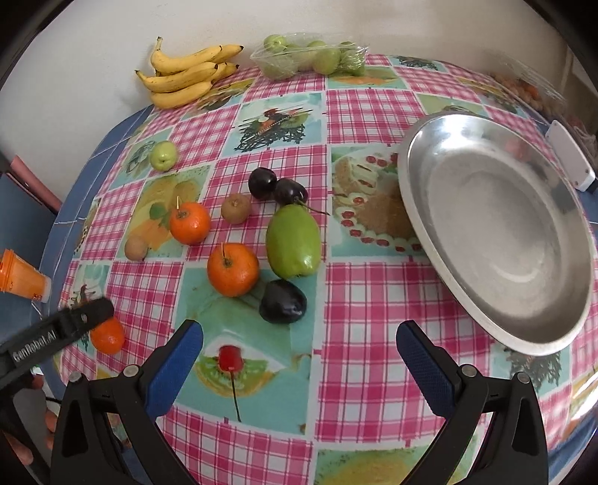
Along the camera's depth axis, the green mango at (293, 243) relative to the green apple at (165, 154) is closer.
To reach the green apple, the green mango would have to move horizontally in the image, toward the left.
The answer for where the green apple is vertically in the image relative to the green mango is up.
